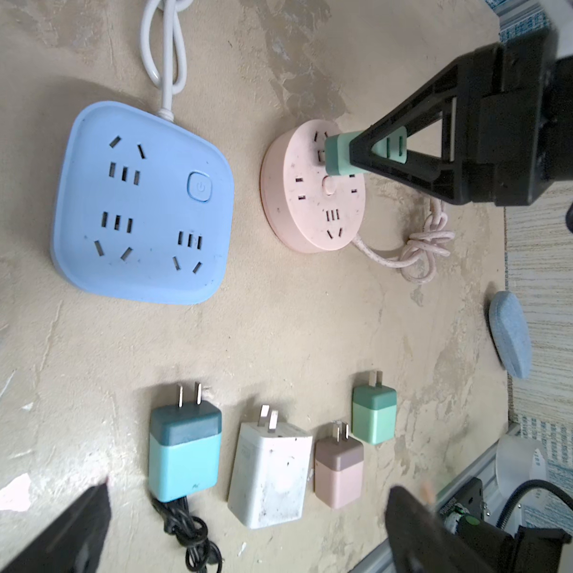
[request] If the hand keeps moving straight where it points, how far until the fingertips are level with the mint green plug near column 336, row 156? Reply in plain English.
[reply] For the fingertips to be even with the mint green plug near column 336, row 156, the arm must advance 20.0 cm.
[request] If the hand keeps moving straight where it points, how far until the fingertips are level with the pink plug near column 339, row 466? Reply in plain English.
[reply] For the fingertips to be even with the pink plug near column 339, row 466, the arm must advance 12.0 cm.
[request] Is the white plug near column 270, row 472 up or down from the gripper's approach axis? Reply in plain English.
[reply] For pointing at the white plug near column 270, row 472, the required vertical shift in the gripper frame is down.
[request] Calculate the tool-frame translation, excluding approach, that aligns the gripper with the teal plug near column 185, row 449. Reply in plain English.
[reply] The sideways and vertical offset from the gripper's axis to the teal plug near column 185, row 449 is 4.1 cm left and 8.8 cm down.
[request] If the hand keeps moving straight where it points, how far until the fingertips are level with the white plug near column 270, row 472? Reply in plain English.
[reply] For the fingertips to be even with the white plug near column 270, row 472, the arm must advance 8.3 cm.
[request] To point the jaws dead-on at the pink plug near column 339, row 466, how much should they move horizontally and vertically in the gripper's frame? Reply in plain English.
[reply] The alignment correction needed for the pink plug near column 339, row 466 in the tool frame is 7.8 cm right and 17.8 cm down.
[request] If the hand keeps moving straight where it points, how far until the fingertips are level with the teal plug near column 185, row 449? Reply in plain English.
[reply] For the fingertips to be even with the teal plug near column 185, row 449, the arm must advance 6.9 cm.
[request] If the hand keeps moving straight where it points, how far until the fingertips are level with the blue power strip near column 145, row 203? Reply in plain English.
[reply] For the fingertips to be even with the blue power strip near column 145, row 203, the arm must advance 10.3 cm.
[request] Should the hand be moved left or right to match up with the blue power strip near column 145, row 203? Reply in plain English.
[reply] In the photo, the blue power strip near column 145, row 203 is found to the left of the gripper.
